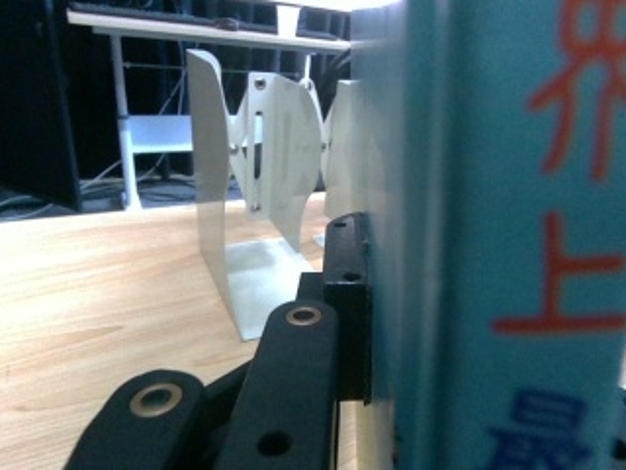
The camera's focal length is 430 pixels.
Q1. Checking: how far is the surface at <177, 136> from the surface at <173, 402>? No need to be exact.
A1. 1902 mm

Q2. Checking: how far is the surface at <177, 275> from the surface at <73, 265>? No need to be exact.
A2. 83 mm

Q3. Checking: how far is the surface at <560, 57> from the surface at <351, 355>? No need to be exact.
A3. 74 mm

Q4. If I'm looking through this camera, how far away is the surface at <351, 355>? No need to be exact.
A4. 94 mm

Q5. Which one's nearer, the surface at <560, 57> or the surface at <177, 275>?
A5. The surface at <560, 57>

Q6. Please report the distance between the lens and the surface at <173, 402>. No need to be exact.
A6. 66 mm

